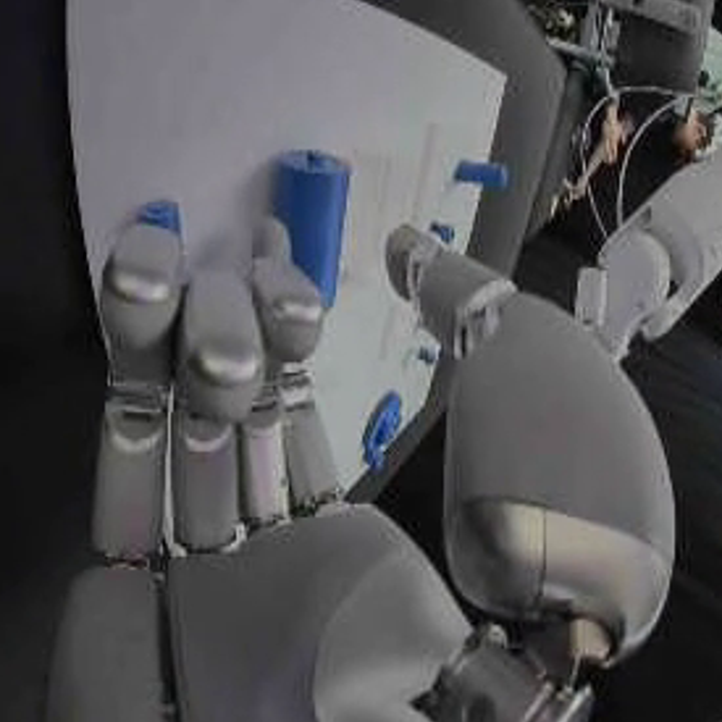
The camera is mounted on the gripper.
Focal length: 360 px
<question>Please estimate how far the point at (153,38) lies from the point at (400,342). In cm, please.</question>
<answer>about 29.2cm</answer>
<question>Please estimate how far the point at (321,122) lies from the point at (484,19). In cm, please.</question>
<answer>about 19.7cm</answer>
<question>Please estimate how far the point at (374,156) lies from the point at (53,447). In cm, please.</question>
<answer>about 20.4cm</answer>
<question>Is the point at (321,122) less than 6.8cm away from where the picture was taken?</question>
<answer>no</answer>
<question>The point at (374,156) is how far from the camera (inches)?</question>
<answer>about 7.6in</answer>
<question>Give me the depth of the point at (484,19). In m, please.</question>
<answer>about 0.228m</answer>
